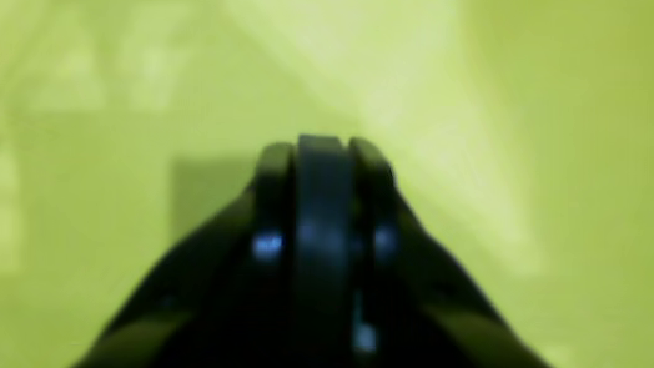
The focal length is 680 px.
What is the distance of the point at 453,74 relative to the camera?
0.150m

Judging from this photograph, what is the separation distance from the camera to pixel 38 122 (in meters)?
0.151

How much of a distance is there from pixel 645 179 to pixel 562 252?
0.077ft

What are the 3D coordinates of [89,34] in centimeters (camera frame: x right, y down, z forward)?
(-5.3, -3.3, 15.4)

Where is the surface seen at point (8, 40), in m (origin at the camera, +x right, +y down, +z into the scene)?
(-0.072, -0.032, 0.154)

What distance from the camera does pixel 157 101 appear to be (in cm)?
15.0

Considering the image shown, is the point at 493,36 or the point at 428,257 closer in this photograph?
the point at 428,257

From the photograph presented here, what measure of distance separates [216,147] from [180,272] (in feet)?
0.194

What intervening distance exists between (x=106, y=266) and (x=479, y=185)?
0.082 metres

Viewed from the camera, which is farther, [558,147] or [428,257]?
[558,147]

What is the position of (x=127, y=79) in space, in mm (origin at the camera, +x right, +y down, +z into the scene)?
(-44, -23, 152)

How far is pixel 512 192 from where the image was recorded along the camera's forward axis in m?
0.146

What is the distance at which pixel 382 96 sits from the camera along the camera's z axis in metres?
0.149

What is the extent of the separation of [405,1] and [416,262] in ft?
0.252

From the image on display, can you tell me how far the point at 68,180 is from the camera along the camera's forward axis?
14.8 cm

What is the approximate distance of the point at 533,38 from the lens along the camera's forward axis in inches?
5.95

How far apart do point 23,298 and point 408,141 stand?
0.295 ft

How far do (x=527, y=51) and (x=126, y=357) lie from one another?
112 mm

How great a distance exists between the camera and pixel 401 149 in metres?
0.148

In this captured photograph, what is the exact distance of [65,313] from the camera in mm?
143
